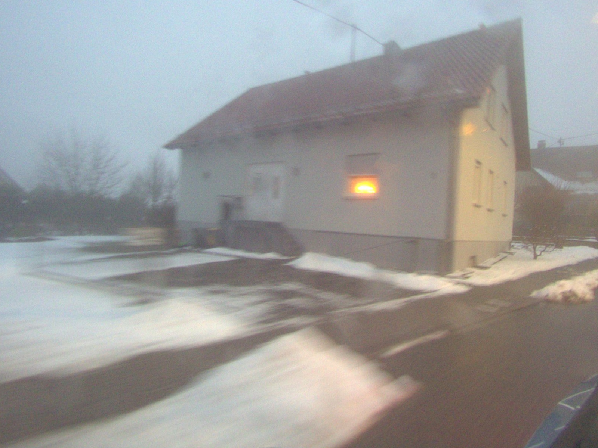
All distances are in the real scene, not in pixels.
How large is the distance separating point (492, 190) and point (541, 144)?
3203 cm

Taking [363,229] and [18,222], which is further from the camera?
[18,222]

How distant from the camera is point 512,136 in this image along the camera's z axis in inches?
667

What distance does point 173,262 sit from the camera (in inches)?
425

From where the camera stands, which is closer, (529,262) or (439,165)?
(439,165)

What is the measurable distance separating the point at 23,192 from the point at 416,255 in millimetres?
32978

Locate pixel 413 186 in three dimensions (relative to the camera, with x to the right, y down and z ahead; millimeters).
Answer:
(3383, -1085, 11278)

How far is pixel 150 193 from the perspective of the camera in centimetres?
3112

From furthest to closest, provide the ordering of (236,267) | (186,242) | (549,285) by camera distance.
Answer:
(186,242), (236,267), (549,285)

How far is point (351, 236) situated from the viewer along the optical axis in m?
12.4

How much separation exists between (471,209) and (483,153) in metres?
2.19

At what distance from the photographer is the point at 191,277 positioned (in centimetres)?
837

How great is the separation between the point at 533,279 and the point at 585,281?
3.65 ft

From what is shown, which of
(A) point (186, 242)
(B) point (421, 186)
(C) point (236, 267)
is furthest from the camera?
(A) point (186, 242)

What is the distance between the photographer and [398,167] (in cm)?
1153

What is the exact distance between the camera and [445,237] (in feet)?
33.3

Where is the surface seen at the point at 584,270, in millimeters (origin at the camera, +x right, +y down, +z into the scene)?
(9007, 1417, 12467)

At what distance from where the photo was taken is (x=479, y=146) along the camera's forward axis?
1202 cm

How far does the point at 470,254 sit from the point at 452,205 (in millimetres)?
2131

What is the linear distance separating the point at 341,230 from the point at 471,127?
477 centimetres

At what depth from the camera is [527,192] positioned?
79.6ft

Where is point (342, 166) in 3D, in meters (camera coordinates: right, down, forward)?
(1.46, -1.87, 12.66)
